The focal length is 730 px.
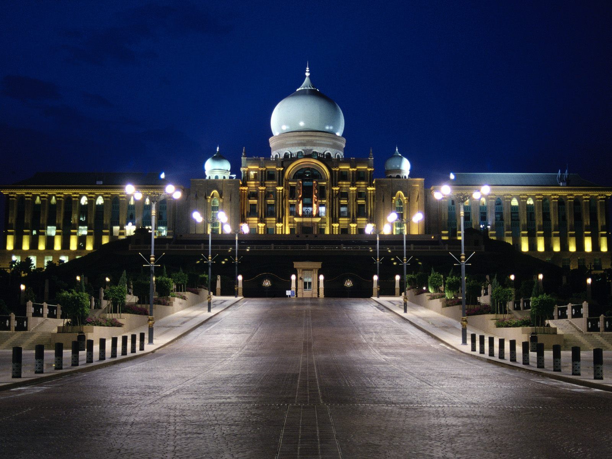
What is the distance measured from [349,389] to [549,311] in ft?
61.6

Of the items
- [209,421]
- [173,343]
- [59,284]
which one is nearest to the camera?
[209,421]

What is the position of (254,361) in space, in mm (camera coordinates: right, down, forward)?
(-1877, 4821, 26547)

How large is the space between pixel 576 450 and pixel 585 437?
1.22m

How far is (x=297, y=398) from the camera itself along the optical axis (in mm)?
16859

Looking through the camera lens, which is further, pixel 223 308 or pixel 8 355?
pixel 223 308

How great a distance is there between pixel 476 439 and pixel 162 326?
3308 centimetres

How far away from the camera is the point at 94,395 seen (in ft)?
56.7

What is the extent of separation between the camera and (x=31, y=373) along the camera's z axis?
22.2m

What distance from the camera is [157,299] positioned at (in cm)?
5003

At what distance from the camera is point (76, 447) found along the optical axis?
11.3 metres

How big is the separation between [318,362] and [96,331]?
13.8 m

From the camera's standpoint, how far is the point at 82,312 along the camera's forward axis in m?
34.1

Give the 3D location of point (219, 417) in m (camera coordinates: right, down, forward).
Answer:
(-1.69, 3.65, 14.17)

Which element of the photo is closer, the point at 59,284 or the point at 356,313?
the point at 356,313

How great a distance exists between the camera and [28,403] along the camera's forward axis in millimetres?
15969

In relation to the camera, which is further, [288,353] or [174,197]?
[174,197]

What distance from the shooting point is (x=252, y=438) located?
12.0 m

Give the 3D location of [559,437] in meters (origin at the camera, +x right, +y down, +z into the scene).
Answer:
(4.27, 3.51, 12.26)

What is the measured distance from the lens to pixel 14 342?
3344cm

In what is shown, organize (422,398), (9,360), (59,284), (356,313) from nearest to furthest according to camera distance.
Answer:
(422,398), (9,360), (356,313), (59,284)

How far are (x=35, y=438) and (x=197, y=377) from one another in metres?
9.54

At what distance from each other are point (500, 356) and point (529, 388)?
29.7 feet
